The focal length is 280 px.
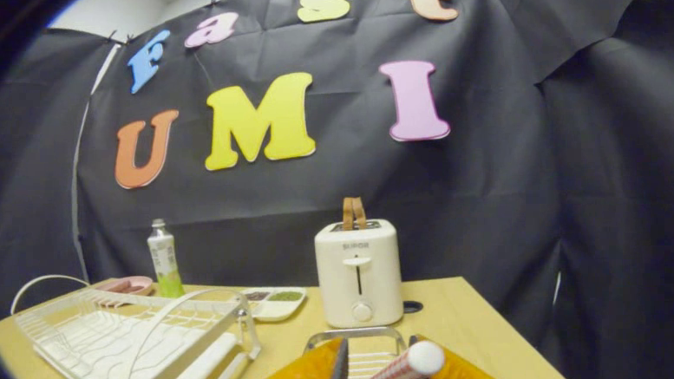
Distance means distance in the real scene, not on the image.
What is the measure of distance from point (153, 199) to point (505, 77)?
1.22m

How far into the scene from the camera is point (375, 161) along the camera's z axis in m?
0.74

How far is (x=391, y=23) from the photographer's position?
80.2 cm

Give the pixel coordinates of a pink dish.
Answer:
[126,284]

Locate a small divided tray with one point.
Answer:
(278, 301)

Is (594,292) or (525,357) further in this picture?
(594,292)

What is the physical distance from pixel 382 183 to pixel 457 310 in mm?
434

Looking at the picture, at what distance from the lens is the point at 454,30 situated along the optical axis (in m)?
0.76

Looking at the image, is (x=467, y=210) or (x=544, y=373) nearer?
(x=544, y=373)

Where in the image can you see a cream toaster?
[358, 272]

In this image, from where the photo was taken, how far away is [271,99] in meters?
0.80

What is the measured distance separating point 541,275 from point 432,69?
0.79m

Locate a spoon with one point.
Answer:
[397,372]

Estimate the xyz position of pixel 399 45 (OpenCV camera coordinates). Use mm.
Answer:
(175, -552, 784)

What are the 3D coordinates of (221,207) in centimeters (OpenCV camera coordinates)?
(-33.6, 4.9, 76.2)

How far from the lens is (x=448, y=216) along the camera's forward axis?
698mm

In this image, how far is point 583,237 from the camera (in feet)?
1.66

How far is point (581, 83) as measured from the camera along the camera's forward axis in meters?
0.46

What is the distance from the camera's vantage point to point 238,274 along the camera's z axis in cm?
73.3

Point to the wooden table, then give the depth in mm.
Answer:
[486,337], 269 mm

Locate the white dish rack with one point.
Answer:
[130, 342]

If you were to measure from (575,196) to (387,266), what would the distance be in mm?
612
